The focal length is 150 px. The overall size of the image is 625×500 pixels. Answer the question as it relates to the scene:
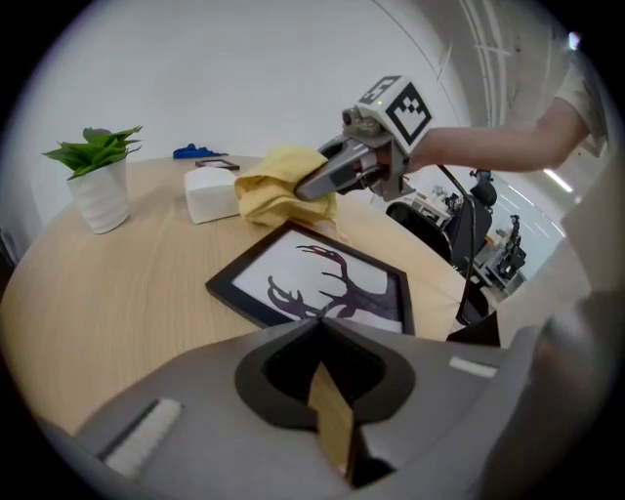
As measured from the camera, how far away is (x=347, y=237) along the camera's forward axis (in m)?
0.262

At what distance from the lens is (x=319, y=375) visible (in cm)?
10.6

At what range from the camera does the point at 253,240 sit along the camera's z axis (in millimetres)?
190

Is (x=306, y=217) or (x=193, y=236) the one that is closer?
(x=193, y=236)

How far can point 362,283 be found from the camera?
17.0 centimetres

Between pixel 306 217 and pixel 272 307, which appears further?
pixel 306 217

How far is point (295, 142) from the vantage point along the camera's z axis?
2.518 feet

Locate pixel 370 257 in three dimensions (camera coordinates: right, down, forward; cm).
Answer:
(8.7, 1.3, 21.7)

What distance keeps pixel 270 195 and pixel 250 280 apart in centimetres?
9.8

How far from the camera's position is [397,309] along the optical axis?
15.2cm

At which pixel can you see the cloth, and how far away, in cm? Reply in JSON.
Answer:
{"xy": [272, 185], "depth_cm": 16.0}

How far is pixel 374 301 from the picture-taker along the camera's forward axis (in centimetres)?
15.3

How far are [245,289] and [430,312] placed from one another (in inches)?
9.26

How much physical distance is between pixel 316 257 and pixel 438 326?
0.195 metres

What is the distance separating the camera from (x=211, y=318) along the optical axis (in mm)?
101

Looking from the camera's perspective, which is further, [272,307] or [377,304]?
[377,304]

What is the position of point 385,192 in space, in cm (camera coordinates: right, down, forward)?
(10.5, -8.3, 19.8)

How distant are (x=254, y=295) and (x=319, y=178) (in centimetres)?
14.3
